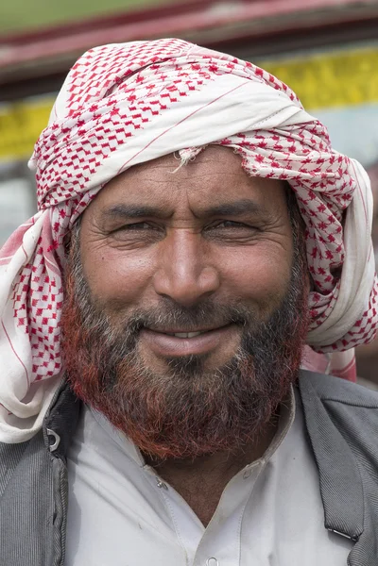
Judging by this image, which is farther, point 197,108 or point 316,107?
point 316,107

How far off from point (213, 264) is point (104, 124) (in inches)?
19.8

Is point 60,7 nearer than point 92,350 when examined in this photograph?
No

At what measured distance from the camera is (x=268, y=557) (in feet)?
13.8

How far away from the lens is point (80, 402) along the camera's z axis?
4.81 m

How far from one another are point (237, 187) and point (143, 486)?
0.92 metres

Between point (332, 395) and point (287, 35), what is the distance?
3507 mm

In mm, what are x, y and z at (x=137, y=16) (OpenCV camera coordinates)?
(-285, -1478, 8391)

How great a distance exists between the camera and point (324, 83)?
8281mm

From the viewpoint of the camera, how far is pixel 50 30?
28.2ft

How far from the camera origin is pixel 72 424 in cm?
460

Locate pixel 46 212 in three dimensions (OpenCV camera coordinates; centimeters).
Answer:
(-44, -22, 464)

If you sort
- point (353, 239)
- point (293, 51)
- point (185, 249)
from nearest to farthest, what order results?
point (185, 249) → point (353, 239) → point (293, 51)

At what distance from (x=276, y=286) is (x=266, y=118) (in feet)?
1.60

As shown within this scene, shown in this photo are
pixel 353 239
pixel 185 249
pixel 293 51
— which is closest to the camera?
pixel 185 249

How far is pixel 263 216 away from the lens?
4.41m

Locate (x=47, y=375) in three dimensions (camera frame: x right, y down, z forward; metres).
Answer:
(-0.43, 0.28, 4.63)

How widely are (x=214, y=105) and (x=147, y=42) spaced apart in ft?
1.85

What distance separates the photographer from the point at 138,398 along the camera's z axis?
4266 millimetres

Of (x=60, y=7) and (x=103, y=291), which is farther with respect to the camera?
(x=60, y=7)

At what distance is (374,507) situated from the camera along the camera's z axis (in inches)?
173

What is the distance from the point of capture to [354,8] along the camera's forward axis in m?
7.69

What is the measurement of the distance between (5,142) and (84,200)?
4.87 m
